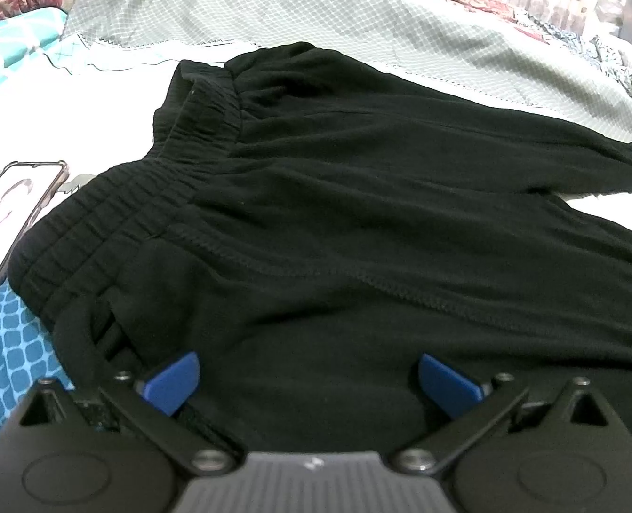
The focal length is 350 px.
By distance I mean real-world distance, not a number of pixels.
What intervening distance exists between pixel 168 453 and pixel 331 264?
0.401 ft

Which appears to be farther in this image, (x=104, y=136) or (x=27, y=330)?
(x=104, y=136)

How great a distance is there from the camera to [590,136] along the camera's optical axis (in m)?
0.371

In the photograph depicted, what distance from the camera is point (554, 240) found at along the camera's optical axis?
0.212m

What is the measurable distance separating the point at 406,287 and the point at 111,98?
359 mm

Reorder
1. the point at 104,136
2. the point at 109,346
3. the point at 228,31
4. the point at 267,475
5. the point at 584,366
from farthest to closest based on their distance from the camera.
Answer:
the point at 228,31, the point at 104,136, the point at 584,366, the point at 109,346, the point at 267,475

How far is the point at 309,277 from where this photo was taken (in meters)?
0.161

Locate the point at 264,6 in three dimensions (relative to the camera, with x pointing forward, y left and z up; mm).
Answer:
(501, 89, 443)

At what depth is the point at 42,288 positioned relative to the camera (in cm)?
11.5

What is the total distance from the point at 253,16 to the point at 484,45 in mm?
417

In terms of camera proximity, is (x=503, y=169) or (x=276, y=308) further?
(x=503, y=169)

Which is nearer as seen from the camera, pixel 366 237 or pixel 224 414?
pixel 224 414

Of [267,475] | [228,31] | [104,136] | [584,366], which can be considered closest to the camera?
[267,475]

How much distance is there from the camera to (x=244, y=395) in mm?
123

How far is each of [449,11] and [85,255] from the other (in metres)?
0.701

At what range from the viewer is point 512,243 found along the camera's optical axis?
0.652 feet

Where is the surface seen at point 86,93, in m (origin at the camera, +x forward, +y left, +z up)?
(0.327, 0.277, 0.203)

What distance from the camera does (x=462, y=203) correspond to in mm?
218

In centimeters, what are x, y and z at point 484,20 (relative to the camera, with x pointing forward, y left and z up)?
(52.0, -33.0, 47.1)

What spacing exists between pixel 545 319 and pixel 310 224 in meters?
0.143

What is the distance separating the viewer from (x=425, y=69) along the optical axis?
47.0 centimetres

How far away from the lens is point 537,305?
0.568 feet

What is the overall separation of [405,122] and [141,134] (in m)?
0.226
